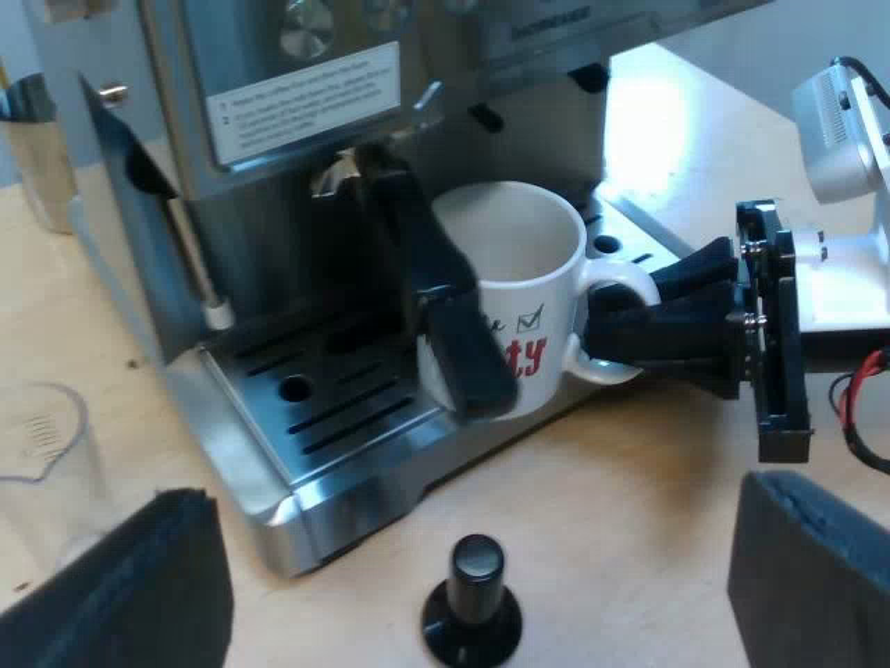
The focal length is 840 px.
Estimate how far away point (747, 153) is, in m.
0.713
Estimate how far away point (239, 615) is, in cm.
41.8
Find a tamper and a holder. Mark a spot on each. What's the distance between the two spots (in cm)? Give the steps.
Tamper: at (473, 613), depth ≈ 38.5 cm
Holder: at (438, 313), depth ≈ 29.0 cm
Gap across the image ≈ 13.2 cm
Depth gap = 38.5 − 29.0 = 9.5 cm
Total distance = √(gap across the image² + depth gap²) = √(13.2² + 9.5²) = 16.3 cm
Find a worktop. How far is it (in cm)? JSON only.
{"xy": [640, 515], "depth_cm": 46.5}
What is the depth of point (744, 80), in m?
1.528
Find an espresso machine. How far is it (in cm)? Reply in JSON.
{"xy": [264, 153], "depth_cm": 28.2}
